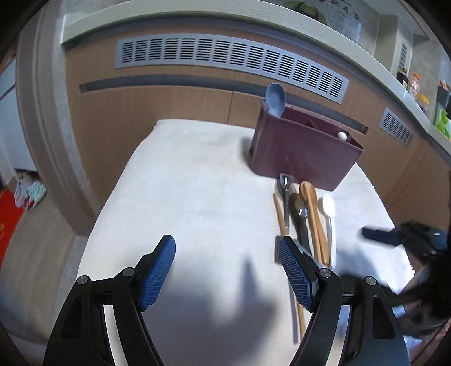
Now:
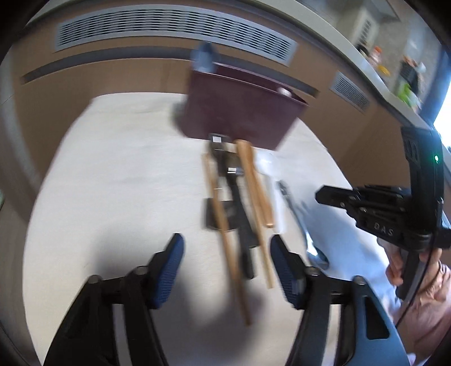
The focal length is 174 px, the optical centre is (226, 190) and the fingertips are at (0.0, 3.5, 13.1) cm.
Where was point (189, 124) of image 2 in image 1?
[259, 162]
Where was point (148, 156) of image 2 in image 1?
[222, 191]
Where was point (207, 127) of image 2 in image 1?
[275, 166]
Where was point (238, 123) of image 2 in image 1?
[303, 164]
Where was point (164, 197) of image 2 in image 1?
[239, 232]
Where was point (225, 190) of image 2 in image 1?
[291, 228]
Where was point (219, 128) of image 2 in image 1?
[285, 167]
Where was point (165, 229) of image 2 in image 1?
[240, 262]
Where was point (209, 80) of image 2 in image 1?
[280, 124]
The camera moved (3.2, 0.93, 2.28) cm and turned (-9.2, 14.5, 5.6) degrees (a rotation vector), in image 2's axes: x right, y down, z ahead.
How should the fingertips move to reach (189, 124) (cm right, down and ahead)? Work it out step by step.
Match in image 1: (259, 162)
Lens distortion: too large to triangulate
Estimated depth ≈ 22.5 cm
Right of the camera ≈ -5.1 cm
Down from the camera ≈ -9.1 cm
Offset = (right, down, depth) - fingertips = (-5.1, -9.1, 22.5) - (0.0, 3.5, 13.1) = (-5.1, -12.6, 9.4) cm
Between the fingers? no
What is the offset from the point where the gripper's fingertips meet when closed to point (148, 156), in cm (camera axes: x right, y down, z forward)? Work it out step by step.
Match in image 1: (222, 191)
Lens distortion: too large to triangulate
Estimated depth ≈ 19.8 cm
Right of the camera ≈ -9.7 cm
Down from the camera ≈ -4.1 cm
Offset = (right, down, depth) - fingertips = (-9.7, -4.1, 19.8) - (0.0, 3.5, 13.1) = (-9.7, -7.6, 6.7) cm
Between the fingers? no
